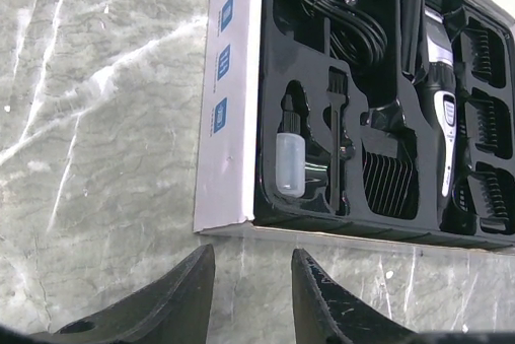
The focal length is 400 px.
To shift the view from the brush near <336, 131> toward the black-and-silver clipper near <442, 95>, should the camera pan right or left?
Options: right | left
right
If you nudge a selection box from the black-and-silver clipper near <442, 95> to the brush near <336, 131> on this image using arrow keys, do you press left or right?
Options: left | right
left
